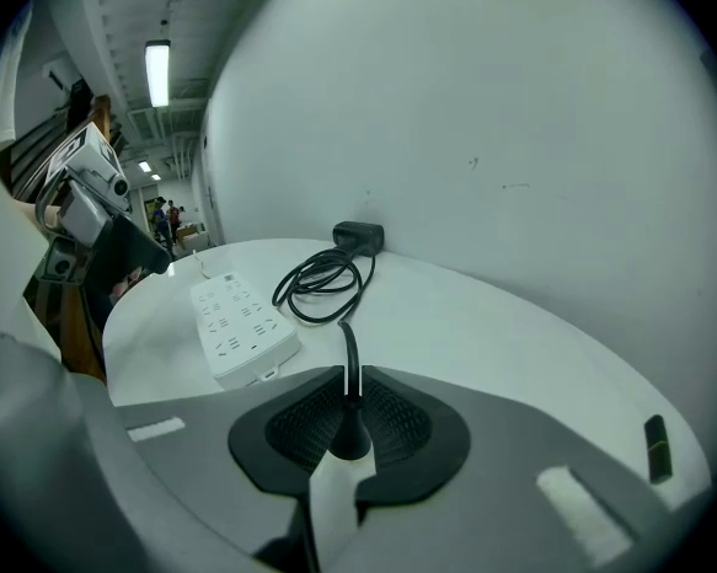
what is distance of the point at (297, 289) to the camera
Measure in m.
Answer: 0.277 m
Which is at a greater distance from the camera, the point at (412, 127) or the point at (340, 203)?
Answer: the point at (340, 203)
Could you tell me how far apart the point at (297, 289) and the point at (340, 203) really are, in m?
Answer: 0.337 m
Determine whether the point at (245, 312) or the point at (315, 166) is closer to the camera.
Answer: the point at (245, 312)
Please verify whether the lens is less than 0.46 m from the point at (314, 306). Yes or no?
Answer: yes
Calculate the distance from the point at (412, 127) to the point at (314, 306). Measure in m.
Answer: 0.392 m
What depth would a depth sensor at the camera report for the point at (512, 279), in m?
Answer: 0.285 m
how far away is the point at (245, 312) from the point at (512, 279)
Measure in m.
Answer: 0.427 m
